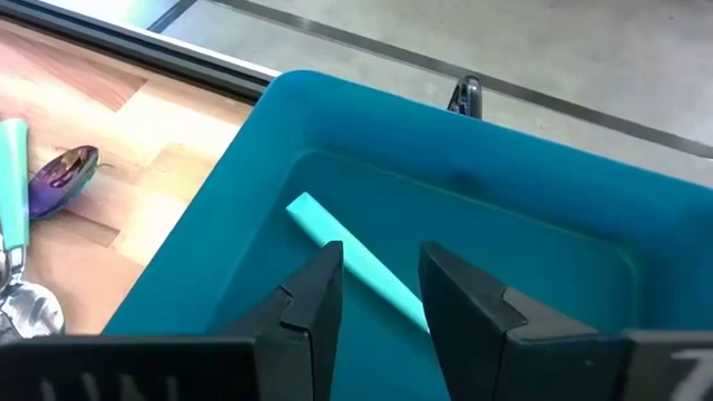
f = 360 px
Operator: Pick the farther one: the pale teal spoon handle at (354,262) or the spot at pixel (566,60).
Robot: spot at pixel (566,60)
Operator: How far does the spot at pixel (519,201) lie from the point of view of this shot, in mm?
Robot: 235
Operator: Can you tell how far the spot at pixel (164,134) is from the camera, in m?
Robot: 0.271
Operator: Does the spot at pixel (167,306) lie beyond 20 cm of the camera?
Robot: nope
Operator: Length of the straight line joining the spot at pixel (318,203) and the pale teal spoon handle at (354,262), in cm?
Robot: 4.5
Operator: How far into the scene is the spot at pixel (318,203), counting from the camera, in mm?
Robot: 232
